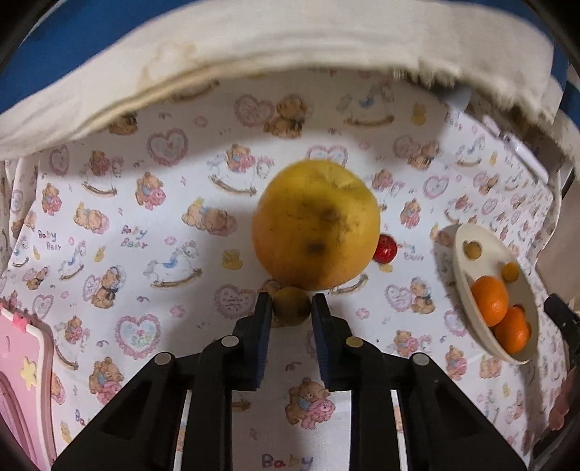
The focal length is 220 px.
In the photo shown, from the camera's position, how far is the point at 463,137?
147mm

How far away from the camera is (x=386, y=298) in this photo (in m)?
0.17

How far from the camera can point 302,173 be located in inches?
4.94

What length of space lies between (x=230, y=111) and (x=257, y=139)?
3.1cm

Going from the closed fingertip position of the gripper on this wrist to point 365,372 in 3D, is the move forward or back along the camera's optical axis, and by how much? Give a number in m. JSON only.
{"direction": "back", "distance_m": 0.071}

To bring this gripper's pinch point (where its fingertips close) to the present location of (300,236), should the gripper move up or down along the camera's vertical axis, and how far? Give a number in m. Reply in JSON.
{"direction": "up", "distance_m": 0.037}

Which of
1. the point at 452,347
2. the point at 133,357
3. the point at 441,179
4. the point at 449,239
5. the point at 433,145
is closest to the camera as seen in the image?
the point at 133,357

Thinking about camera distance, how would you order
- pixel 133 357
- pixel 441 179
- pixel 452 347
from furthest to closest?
pixel 441 179 → pixel 452 347 → pixel 133 357

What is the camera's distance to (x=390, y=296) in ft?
0.55

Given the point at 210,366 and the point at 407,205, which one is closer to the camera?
the point at 210,366

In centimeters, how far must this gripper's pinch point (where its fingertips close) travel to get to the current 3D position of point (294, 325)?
1.7

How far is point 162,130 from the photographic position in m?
0.14

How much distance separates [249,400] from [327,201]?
0.399 ft

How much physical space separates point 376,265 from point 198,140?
18.2cm

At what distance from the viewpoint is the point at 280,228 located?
120 mm

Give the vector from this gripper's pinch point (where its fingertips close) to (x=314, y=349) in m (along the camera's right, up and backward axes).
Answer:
(0.017, -0.035, -0.001)

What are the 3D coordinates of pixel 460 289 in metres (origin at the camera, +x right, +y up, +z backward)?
(0.162, -0.045, -0.161)

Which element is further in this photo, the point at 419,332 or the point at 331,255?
the point at 419,332

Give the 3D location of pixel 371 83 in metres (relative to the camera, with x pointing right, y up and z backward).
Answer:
(0.060, 0.115, -0.122)

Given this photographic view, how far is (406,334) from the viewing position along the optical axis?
0.476ft

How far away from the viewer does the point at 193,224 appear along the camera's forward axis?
18.0 centimetres

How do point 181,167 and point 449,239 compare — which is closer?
point 181,167

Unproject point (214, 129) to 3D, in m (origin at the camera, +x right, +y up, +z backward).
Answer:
(-0.056, 0.085, -0.146)

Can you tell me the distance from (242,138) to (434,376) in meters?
0.18

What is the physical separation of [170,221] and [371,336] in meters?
0.19

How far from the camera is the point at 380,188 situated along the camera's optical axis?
0.20 m

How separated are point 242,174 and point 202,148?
0.133 feet
